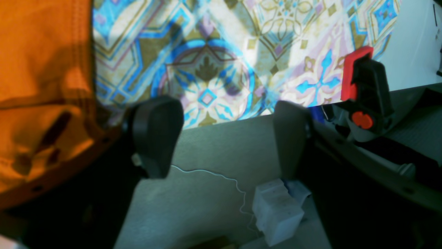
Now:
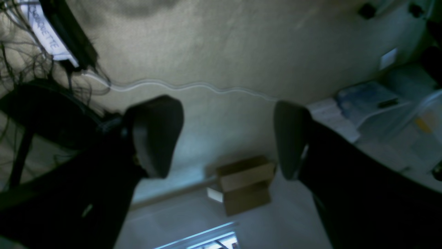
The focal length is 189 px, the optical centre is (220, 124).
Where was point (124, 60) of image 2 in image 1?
hidden
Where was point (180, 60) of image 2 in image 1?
hidden
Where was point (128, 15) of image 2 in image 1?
hidden
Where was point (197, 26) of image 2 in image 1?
hidden
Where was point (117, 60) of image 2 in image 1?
hidden
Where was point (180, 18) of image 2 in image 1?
hidden
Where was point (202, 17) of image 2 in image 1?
hidden
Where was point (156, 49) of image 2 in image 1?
hidden
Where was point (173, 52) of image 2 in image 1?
hidden
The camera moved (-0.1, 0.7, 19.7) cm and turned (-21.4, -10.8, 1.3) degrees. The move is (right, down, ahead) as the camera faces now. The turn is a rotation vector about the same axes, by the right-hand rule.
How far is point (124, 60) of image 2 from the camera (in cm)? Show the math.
Same point in image 1: hidden, so can't triangulate
Depth by eye ≈ 27.2 cm
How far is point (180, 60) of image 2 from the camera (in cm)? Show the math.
Same point in image 1: hidden, so can't triangulate
Depth by eye ≈ 29.8 cm
